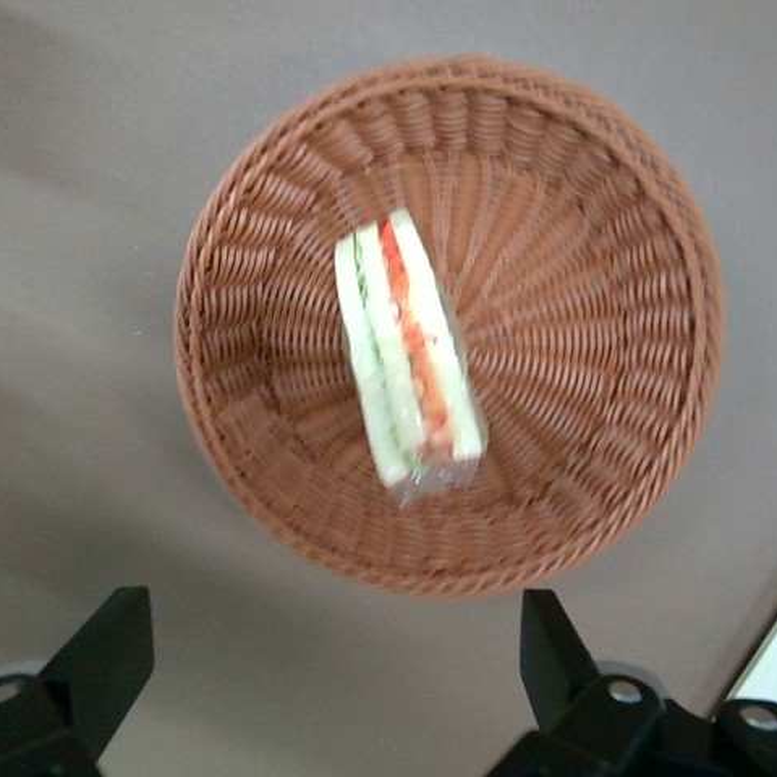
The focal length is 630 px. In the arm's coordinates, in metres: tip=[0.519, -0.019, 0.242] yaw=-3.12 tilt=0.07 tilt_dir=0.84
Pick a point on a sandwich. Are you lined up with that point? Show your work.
Sandwich: at (424, 429)
Spot straight below the gripper: (372, 455)
Gap right in the picture: about 0.023 m
Gap up in the picture: about 0.012 m
Picture right, in the arm's axes = (cos(yaw), sin(yaw)) = (cos(-3.12), sin(-3.12)) = (-1.000, -0.022)
Picture up, in the arm's axes = (-sin(yaw), cos(yaw)) = (0.022, -1.000)
Move = gap right * picture right + gap up * picture up = 0.023 * (-1.000, -0.022) + 0.012 * (0.022, -1.000) = (-0.023, -0.013) m
Goal = tip + move = (0.519, -0.019) + (-0.023, -0.013) = (0.496, -0.032) m
Distance to move = sqrt((-0.023)^2 + (-0.013)^2) = 0.026 m
Lined up (within 0.02 m)? 0.026 >= 0.02, so no
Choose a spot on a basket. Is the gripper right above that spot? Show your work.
Basket: at (565, 233)
Spot straight below the gripper: (372, 455)
Gap right in the picture: about 0.106 m
Gap up in the picture: about 0.098 m
Picture right, in the arm's axes = (cos(yaw), sin(yaw)) = (cos(-3.12), sin(-3.12)) = (-1.000, -0.022)
Picture up, in the arm's axes = (-sin(yaw), cos(yaw)) = (0.022, -1.000)
Move = gap right * picture right + gap up * picture up = 0.106 * (-1.000, -0.022) + 0.098 * (0.022, -1.000) = (-0.104, -0.100) m
Goal = tip + move = (0.519, -0.019) + (-0.104, -0.100) = (0.415, -0.119) m
Distance to move = sqrt((-0.104)^2 + (-0.100)^2) = 0.144 m
Lined up (within 0.02 m)? 0.144 >= 0.02, so no
